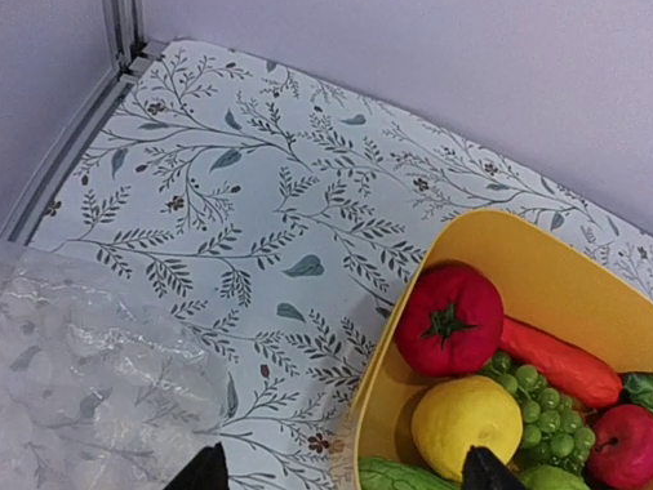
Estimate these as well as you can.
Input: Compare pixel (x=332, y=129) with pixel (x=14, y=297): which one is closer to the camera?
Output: pixel (x=14, y=297)
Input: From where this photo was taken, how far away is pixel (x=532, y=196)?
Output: 43.8 centimetres
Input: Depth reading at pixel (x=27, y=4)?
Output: 26.3 centimetres
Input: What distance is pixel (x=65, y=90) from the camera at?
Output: 37.1 centimetres
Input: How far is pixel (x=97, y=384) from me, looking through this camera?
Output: 26.9 centimetres
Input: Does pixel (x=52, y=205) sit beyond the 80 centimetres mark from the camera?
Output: no
